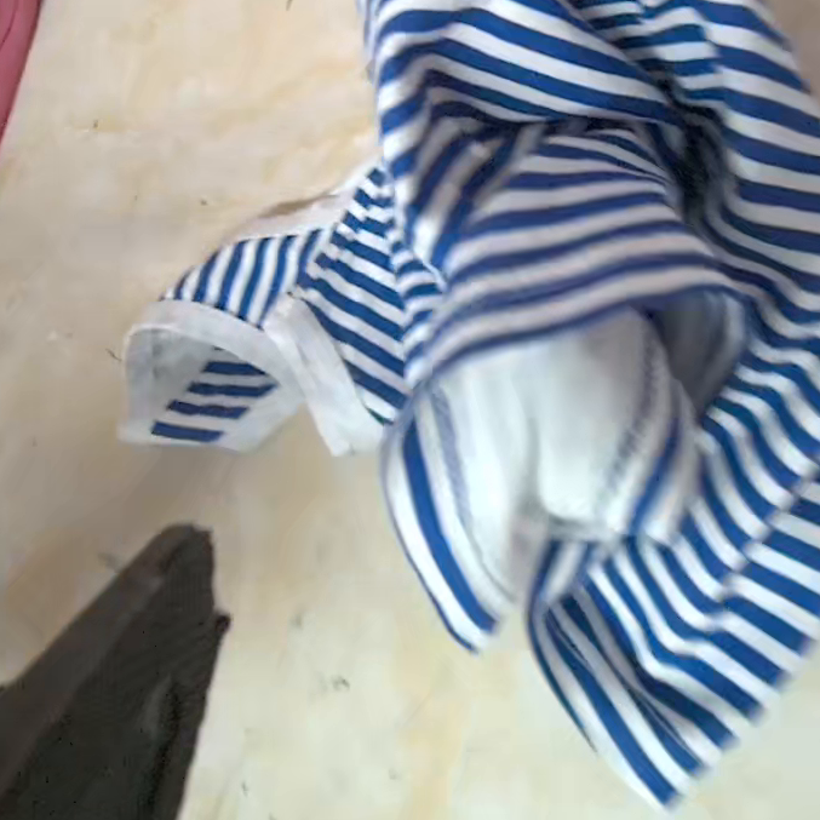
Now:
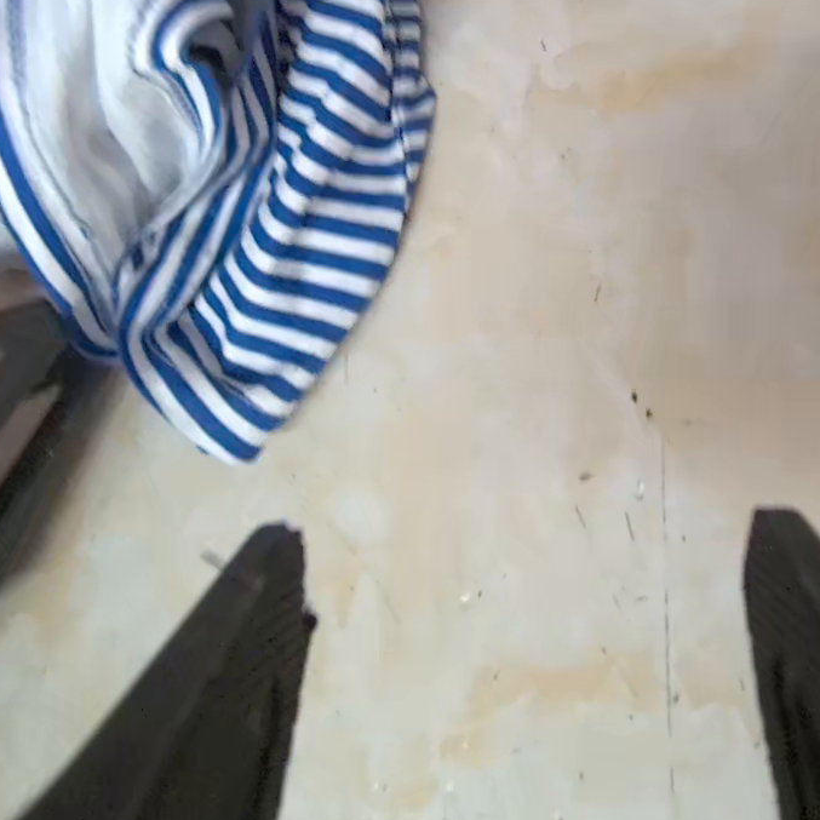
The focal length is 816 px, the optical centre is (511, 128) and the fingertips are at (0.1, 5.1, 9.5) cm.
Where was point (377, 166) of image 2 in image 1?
out of view
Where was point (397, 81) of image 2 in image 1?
out of view
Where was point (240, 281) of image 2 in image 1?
[672, 591]
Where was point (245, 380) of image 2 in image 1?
[673, 709]
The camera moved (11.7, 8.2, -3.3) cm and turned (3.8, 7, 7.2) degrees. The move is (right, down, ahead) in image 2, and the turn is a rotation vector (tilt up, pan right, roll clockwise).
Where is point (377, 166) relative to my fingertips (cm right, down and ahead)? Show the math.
In image 1: out of view, so can't triangulate
Estimated depth ≈ 25.4 cm
Right of the camera = (x − centre x) × depth ÷ focal length = (377 − 511) × 25.4 ÷ 816 = -4.2 cm
Down from the camera = (y − centre y) × depth ÷ focal length = (166 − 128) × 25.4 ÷ 816 = 1.2 cm
From the fingertips = (right, down, depth) − fingertips = (-4.2, 1.2, 25.4) − (0.1, 5.1, 9.5) = (-4.3, -3.9, 15.9) cm
Is that point where the fingertips would close? no
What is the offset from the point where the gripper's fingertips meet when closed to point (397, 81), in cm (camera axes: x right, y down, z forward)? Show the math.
In image 1: out of view, so can't triangulate
Estimated depth ≈ 26.1 cm
Right of the camera = (x − centre x) × depth ÷ focal length = (397 − 511) × 26.1 ÷ 816 = -3.6 cm
Down from the camera = (y − centre y) × depth ÷ focal length = (81 − 128) × 26.1 ÷ 816 = -1.5 cm
From the fingertips = (right, down, depth) − fingertips = (-3.6, -1.5, 26.1) − (0.1, 5.1, 9.5) = (-3.7, -6.6, 16.6) cm
Is that point where the fingertips would close? no
